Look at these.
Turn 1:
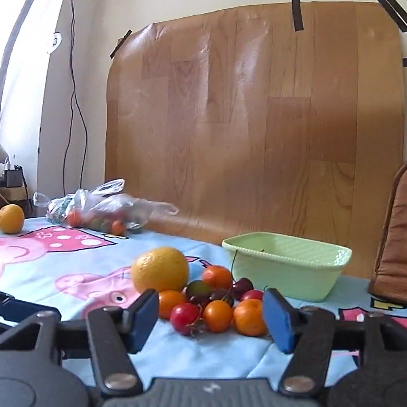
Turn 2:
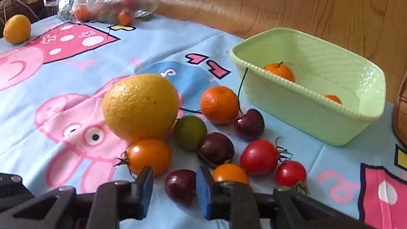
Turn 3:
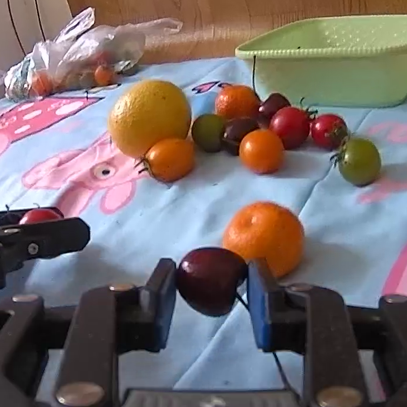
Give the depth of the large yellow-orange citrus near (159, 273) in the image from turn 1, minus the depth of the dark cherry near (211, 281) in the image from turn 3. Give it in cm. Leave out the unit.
17.7

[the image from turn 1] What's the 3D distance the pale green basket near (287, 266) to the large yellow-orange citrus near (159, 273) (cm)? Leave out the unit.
15.5

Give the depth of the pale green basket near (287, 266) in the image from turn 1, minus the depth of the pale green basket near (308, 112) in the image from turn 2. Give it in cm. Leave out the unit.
14.8

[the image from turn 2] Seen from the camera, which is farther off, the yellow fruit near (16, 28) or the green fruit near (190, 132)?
yellow fruit

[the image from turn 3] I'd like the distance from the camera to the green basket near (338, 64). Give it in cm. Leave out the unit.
33.2

